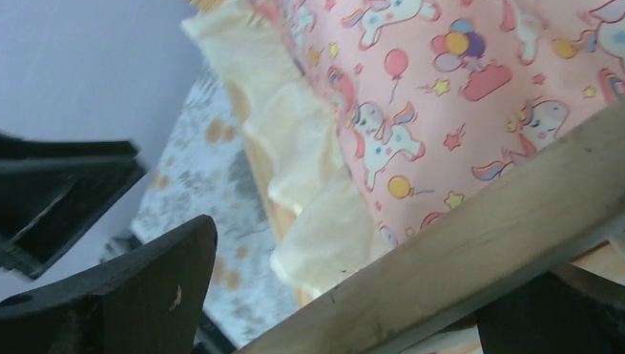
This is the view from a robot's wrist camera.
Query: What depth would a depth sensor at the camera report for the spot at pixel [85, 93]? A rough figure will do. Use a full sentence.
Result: The photo places the spot at pixel [85, 93] at a depth of 678mm.
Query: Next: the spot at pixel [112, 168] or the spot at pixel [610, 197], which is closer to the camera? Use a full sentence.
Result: Comparing the spot at pixel [112, 168] with the spot at pixel [610, 197], the nearer to the camera is the spot at pixel [610, 197].
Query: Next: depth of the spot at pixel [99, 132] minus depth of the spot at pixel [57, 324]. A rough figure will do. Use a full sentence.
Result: The spot at pixel [99, 132] is more remote from the camera than the spot at pixel [57, 324] by 643mm.
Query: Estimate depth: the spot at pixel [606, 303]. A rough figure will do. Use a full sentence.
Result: The distance from the camera to the spot at pixel [606, 303] is 68mm.
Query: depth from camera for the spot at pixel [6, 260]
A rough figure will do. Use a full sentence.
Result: The photo places the spot at pixel [6, 260] at a depth of 234mm.
